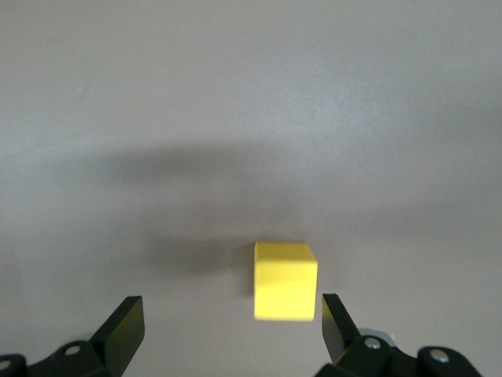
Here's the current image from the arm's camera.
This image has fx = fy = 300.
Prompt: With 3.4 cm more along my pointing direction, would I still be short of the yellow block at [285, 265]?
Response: Yes

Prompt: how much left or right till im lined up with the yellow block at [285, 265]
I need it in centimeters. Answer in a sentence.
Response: The lateral move that lines the hand up with the yellow block at [285, 265] is 3.7 cm to the right.

